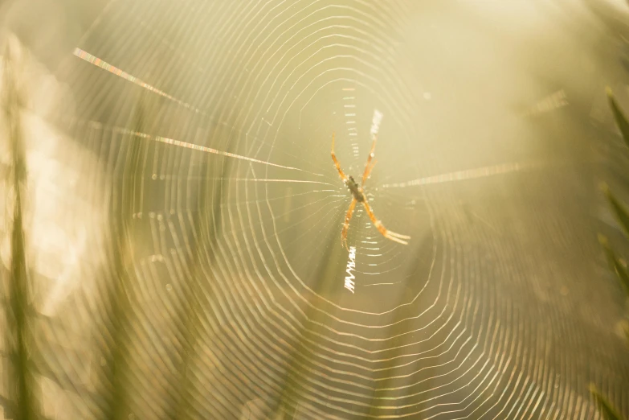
<question>Tell me the distance between the camera and the spider at column 362, row 199.
A: 1 in B: 2 in C: 5 in D: 3 in</question>
<answer>C</answer>
